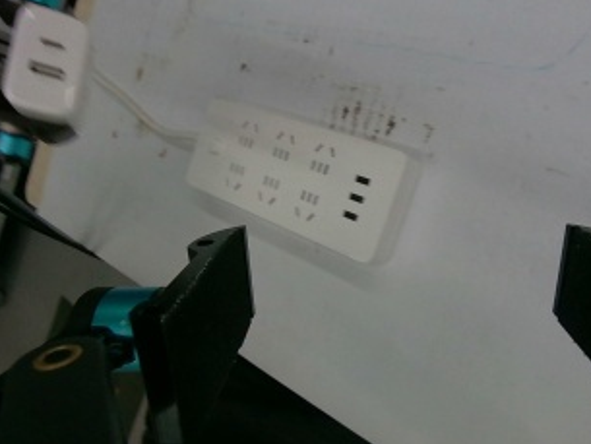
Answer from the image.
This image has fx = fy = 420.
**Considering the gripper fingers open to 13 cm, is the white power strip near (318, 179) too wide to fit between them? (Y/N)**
N

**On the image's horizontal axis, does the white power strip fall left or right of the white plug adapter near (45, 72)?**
right

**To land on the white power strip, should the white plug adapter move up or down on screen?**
down

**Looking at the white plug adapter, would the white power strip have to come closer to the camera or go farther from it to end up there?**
closer

